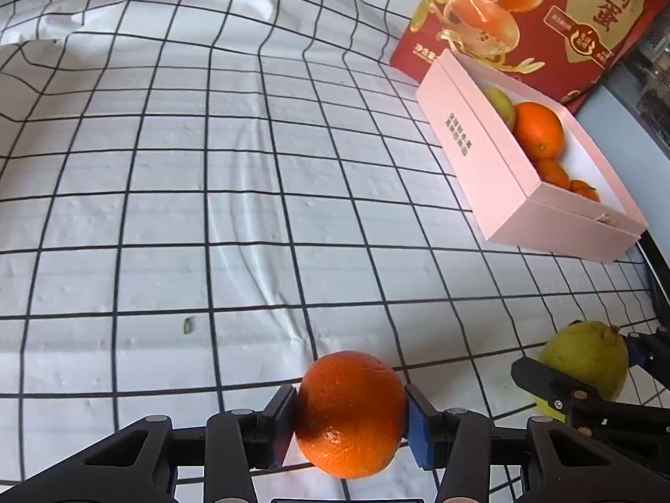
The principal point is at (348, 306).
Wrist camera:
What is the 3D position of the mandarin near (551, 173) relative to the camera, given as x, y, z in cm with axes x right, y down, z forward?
(20.4, -12.4, 33.2)

